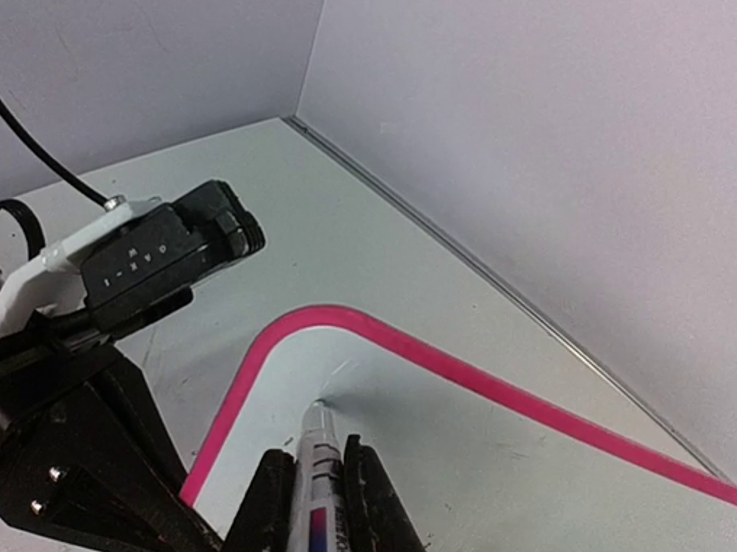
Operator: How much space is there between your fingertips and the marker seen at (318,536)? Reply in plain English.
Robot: The gap from the gripper tips to the marker seen at (318,536) is around 0.031 m.
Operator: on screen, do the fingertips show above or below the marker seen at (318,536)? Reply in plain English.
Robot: In the photo, the fingertips are above the marker seen at (318,536).
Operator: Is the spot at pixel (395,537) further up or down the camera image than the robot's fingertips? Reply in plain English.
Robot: In the camera image, the spot at pixel (395,537) appears further down.
